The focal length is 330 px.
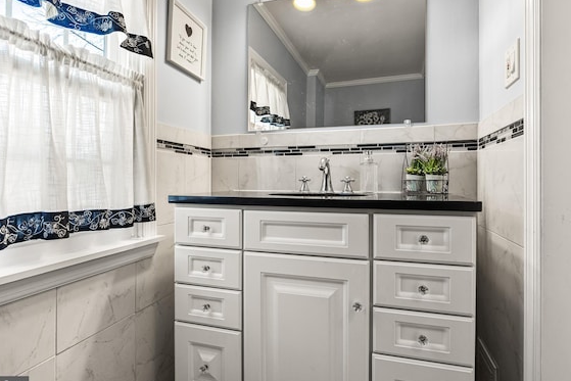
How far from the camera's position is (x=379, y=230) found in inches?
42.9

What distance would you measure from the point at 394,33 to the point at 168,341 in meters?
1.91

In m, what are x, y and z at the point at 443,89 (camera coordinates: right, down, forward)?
(0.79, -0.50, 1.63)

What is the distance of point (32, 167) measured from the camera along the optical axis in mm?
944

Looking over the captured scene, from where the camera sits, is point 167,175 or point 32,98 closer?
point 32,98

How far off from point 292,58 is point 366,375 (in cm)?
158

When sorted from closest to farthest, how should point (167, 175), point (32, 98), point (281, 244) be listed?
1. point (32, 98)
2. point (281, 244)
3. point (167, 175)

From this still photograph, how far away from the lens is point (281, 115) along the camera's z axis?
6.19 ft

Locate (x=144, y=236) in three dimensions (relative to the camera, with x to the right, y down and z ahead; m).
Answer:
(-0.61, 0.20, 1.43)

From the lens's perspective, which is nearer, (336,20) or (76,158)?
(76,158)

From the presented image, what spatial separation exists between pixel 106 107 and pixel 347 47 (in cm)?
125

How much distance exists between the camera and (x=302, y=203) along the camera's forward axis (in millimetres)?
1143

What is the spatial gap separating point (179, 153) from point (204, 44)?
685 millimetres

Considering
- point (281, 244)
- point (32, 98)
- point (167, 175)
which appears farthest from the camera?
point (167, 175)

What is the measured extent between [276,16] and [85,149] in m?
1.32

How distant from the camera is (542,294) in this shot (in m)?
0.94

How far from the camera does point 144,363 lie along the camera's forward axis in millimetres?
1441

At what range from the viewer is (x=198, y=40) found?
1.82 metres

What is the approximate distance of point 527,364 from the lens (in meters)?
0.99

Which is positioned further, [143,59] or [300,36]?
[300,36]

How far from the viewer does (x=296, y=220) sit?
1171 mm

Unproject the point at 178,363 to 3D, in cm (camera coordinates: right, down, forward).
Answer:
(-43, 68, 133)

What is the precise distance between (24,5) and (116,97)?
0.37 metres
